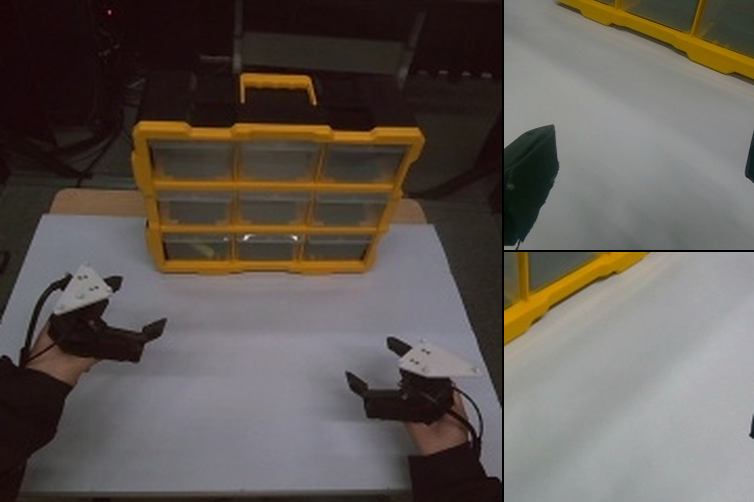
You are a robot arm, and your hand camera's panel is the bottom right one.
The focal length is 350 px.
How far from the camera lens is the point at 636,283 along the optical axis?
15.55 inches

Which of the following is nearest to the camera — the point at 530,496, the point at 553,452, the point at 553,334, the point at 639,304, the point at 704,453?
the point at 530,496

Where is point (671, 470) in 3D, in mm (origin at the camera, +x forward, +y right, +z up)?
(255, 27, -63)

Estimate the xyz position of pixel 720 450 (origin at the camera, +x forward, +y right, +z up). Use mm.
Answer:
(273, 62, -52)

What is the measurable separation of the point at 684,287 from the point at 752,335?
90mm

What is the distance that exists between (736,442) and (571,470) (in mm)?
122

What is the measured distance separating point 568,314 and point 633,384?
102 millimetres

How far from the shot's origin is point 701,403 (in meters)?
0.299

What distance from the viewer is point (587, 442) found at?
0.255 metres

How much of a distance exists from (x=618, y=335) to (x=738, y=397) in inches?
4.44

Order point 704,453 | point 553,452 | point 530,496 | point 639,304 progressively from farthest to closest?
point 639,304
point 704,453
point 553,452
point 530,496

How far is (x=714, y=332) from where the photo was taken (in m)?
0.360

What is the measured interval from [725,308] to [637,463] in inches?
8.22

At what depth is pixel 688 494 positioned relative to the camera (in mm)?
246

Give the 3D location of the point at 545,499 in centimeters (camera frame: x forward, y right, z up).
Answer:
(22.3, -5.3, -7.8)

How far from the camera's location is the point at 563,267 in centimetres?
33.2

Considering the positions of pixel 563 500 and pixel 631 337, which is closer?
pixel 563 500

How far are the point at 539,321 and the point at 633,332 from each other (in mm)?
91

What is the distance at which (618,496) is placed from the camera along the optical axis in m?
0.235

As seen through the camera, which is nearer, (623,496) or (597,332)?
(623,496)

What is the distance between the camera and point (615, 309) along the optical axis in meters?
0.360

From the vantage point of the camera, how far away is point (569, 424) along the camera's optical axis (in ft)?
0.859

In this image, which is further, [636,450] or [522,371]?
[522,371]
